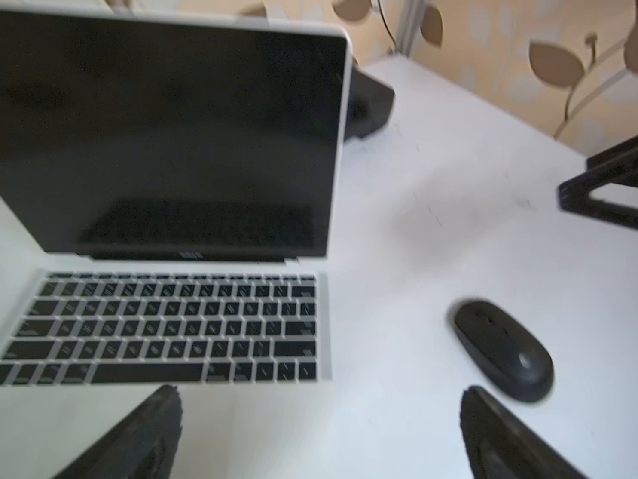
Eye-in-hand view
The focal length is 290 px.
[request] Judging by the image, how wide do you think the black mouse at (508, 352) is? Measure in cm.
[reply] 5.6 cm.
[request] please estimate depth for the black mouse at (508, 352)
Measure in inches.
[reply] 10.2 in.
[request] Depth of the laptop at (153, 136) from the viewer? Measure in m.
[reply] 0.223 m.
